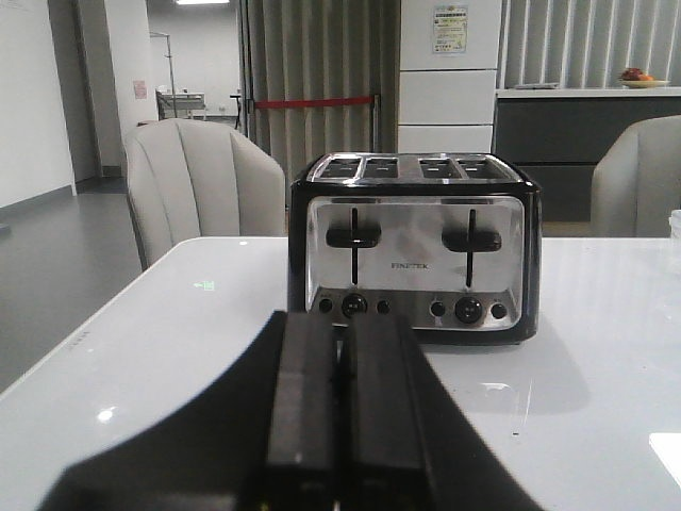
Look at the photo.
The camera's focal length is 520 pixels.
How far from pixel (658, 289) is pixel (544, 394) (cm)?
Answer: 34.6 cm
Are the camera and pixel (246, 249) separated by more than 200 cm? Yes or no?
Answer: no
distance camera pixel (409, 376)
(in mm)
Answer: 92 mm
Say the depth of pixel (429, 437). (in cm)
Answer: 7.7 cm
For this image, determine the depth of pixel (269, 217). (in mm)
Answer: 1679 mm
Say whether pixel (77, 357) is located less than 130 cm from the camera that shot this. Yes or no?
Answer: yes
